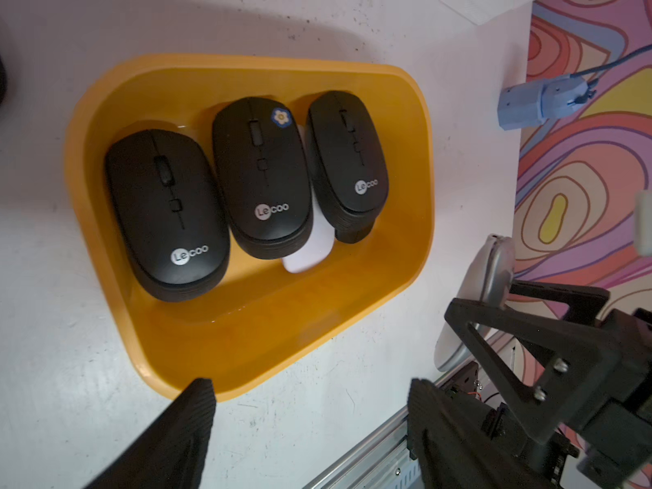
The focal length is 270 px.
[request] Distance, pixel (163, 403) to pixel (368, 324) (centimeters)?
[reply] 21.3 cm.
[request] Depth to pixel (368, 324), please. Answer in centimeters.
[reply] 32.2 cm.
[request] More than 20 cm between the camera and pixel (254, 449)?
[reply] Yep.
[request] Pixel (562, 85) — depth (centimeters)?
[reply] 39.9 cm.
